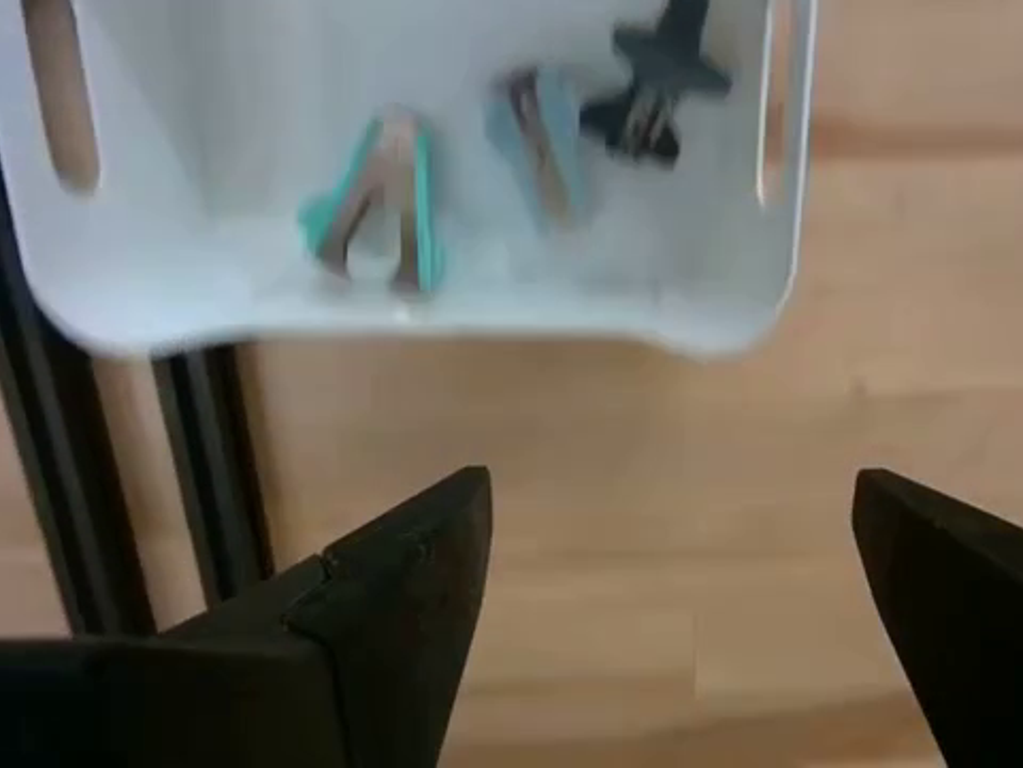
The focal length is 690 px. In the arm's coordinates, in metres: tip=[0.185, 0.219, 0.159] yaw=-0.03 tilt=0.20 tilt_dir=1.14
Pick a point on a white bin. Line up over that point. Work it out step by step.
White bin: pixel (237, 84)
Spot straight below the gripper: (606, 372)
Error right in the image ≈ -0.128 m
Error up in the image ≈ 0.104 m
Image right, in the arm's axes = (cos(yaw), sin(yaw)) = (cos(-0.03), sin(-0.03)) = (1.000, -0.030)
Image up, in the arm's axes = (-sin(yaw), cos(yaw)) = (0.030, 1.000)
Move = error right · image right + error up · image up = -0.128 · (1.000, -0.030) + 0.104 · (0.030, 1.000) = (-0.125, 0.108) m
Goal = tip + move = (0.185, 0.219) + (-0.125, 0.108) = (0.060, 0.327) m
Distance to move = √((-0.125)² + 0.108²) = 0.165 m
Lined up before moving (within 0.02 m)? 0.165 ≥ 0.02, so no
